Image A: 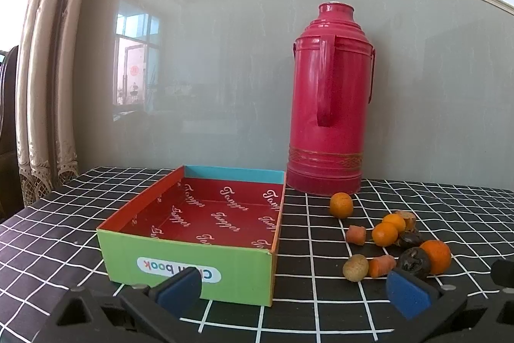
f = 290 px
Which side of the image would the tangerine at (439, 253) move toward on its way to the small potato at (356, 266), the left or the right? Left
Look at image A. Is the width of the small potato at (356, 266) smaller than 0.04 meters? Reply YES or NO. YES
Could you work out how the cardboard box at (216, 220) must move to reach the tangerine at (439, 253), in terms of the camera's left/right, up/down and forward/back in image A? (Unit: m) Right: 0.264 meters; down: 0.031 meters; back: 0.099 meters
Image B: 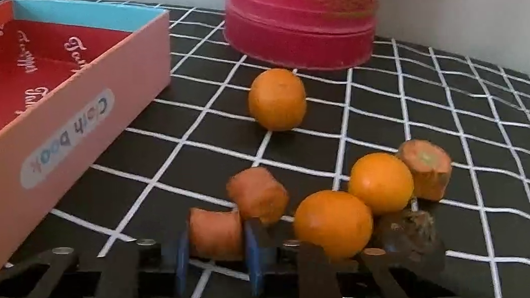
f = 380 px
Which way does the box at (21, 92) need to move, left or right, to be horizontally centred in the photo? Right
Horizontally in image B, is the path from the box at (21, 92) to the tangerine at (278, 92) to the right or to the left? Right
